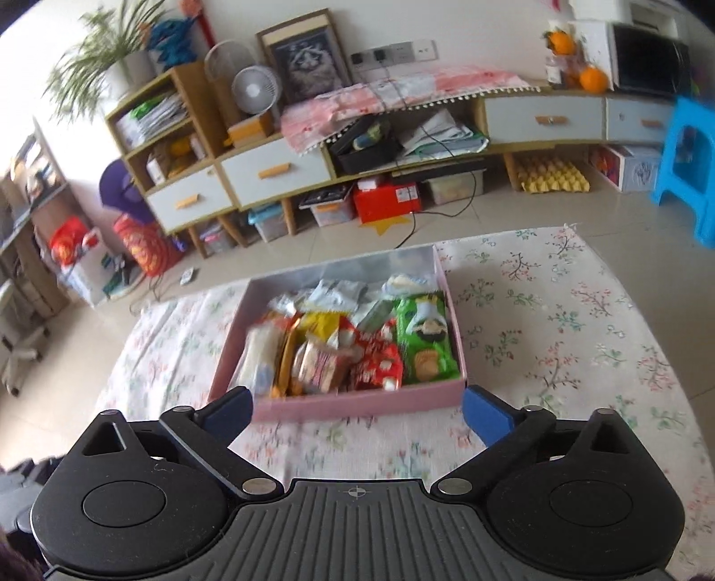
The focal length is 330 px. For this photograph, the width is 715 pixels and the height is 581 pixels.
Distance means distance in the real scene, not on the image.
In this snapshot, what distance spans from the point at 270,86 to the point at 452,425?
1.15 m

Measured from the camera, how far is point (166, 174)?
108.9 cm

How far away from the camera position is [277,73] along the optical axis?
1.00m

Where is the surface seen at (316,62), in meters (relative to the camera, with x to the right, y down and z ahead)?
(-0.154, -0.906, 0.979)

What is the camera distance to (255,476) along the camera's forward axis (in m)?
0.06

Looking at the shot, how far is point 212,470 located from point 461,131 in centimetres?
113.5

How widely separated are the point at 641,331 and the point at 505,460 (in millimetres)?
337

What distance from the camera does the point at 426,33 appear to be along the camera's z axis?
89.6 cm

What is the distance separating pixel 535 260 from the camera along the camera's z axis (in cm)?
38.8

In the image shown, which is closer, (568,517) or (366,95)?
(568,517)

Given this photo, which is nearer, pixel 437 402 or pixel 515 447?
pixel 515 447

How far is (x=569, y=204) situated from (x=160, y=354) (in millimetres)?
1255

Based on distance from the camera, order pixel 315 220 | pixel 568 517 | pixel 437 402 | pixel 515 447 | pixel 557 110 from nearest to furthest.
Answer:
pixel 568 517, pixel 515 447, pixel 437 402, pixel 557 110, pixel 315 220

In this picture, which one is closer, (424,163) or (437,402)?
(437,402)

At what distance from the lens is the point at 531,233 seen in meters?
0.43

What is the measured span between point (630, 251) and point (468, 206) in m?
0.58

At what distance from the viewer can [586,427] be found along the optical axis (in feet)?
0.23

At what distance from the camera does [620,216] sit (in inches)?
33.86

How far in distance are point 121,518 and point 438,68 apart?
138.6cm

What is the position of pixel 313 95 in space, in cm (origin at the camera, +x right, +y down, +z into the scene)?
(-17.1, -80.9, 107.9)

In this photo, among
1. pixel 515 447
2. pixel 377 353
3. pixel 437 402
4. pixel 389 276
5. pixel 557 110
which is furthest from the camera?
pixel 557 110

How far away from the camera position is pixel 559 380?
270mm

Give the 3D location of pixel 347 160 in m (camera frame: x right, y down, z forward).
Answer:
(-0.036, -0.484, 1.018)
